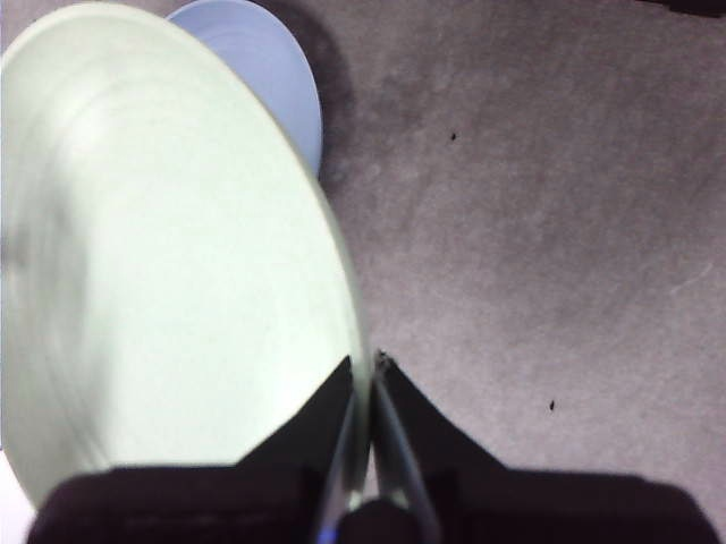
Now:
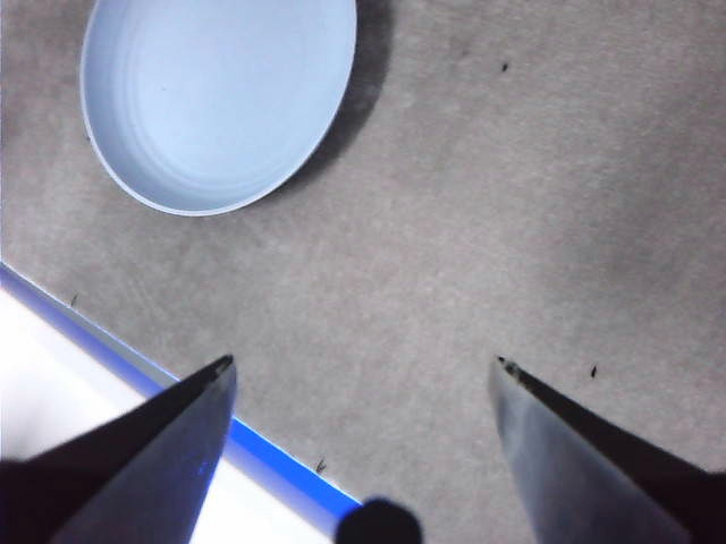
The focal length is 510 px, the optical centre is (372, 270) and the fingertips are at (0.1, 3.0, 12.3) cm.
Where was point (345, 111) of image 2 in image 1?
[325, 181]
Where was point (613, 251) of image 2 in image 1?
[559, 297]
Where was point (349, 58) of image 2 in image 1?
[319, 137]
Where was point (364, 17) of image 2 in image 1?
[331, 98]
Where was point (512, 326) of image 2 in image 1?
[479, 367]
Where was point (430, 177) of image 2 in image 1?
[399, 236]
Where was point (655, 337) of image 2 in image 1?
[602, 373]
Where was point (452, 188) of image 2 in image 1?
[418, 246]
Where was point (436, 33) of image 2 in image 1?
[392, 109]
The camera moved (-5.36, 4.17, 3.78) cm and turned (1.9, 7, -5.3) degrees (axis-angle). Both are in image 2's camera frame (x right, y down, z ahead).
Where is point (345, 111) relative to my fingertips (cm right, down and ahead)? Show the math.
Same point in image 1: (325, 181)
Lens distortion: small
Corrected for the turn = (325, 181) rotated by (-1.9, -7, 5.3) degrees = (269, 190)
Shift in y = 190 − 111 = 79 px
Pixels from centre = 190 − 270 = -80 px
Depth = (focal length × move down − pixels from centre × move ahead) / shift = (510 × 4.17 − (-80) × 3.78) / 79 = (2126.7 − (-302.4)) / 79 = 2429.1 / 79 = 30.7 cm
Right of the camera = (x − centre x) × depth / focal length = (345 − 372) × 30.7 / 510 = -1.6 cm
Down from the camera = (y − centre y) × depth / focal length = (111 − 270) × 30.7 / 510 = -9.6 cm
From the fingertips = (right, down, depth) − fingertips = (-1.6, -9.6, 30.7) − (0.1, 3.0, 12.3) = (-1.7, -12.6, 18.4) cm
Between the fingers? no
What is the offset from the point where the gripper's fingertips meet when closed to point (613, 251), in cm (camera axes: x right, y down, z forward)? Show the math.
Same point in image 1: (559, 297)
Lens distortion: small
Corrected for the turn = (559, 297) rotated by (-1.9, -7, 5.3) degrees = (488, 327)
Shift in x = 488 − 613 = -125 px
Pixels from centre = 488 − 372 = 116 px
Depth = (focal length × move right − pixels from centre × move ahead) / shift = (510 × (-5.36) − 116 × 3.78) / (-125) = (-2733.6 − 438.48) / (-125) = -3172.08 / (-125) = 25.4 cm
Right of the camera = (x − centre x) × depth / focal length = (613 − 372) × 25.4 / 510 = 12.0 cm
Down from the camera = (y − centre y) × depth / focal length = (251 − 270) × 25.4 / 510 = -0.9 cm
From the fingertips = (right, down, depth) − fingertips = (12.0, -0.9, 25.4) − (0.1, 3.0, 12.3) = (11.9, -3.9, 13.1) cm
Between the fingers? no
